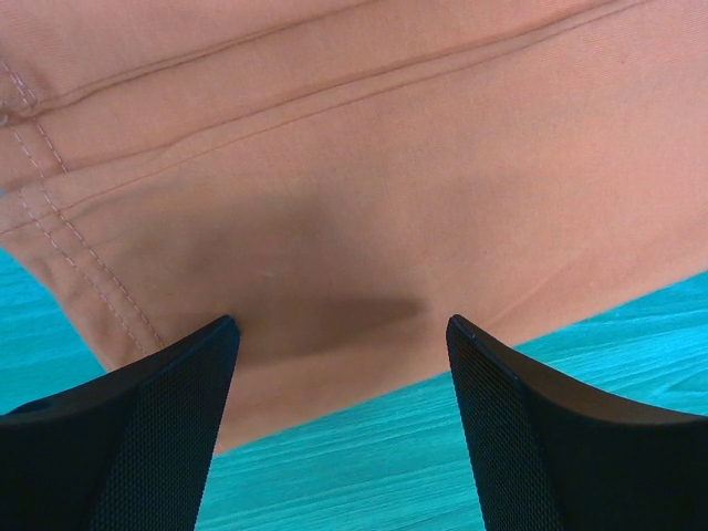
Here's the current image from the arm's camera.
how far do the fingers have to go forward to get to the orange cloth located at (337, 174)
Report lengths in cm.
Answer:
3.0 cm
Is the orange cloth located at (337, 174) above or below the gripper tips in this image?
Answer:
above
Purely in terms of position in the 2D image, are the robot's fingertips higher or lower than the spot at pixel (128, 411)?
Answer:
higher
